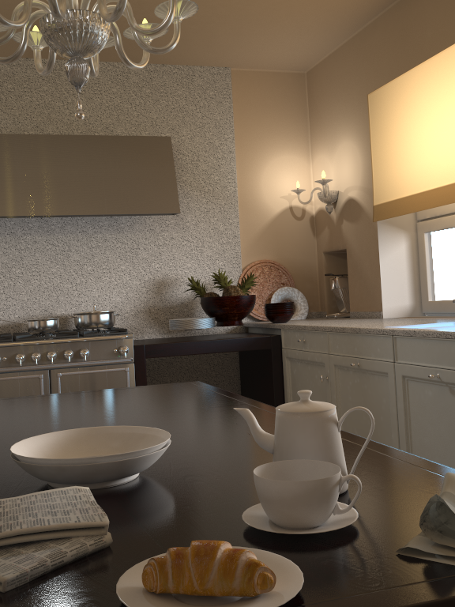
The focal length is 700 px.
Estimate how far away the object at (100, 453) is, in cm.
125.0
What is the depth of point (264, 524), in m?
0.930
